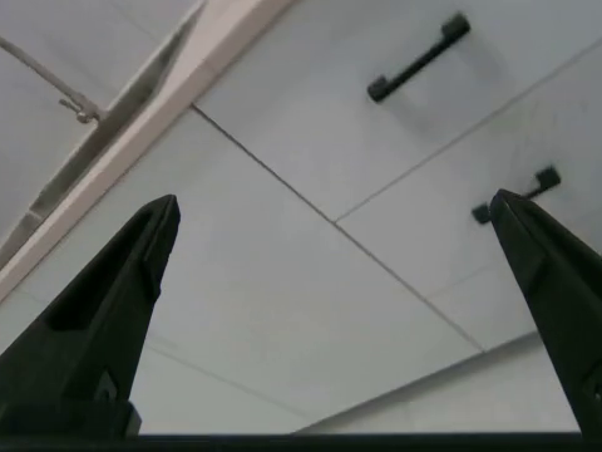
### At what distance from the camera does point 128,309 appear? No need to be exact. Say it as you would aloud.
Nine centimetres

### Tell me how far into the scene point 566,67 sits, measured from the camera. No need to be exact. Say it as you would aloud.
Thirty-nine centimetres

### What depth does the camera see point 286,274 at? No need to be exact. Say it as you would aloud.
Fifty-six centimetres

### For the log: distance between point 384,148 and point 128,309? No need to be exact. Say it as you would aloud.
Thirty-nine centimetres

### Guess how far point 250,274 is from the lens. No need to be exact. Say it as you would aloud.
Fifty-six centimetres

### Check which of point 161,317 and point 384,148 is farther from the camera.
Point 161,317

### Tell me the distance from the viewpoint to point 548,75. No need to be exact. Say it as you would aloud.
Thirty-nine centimetres

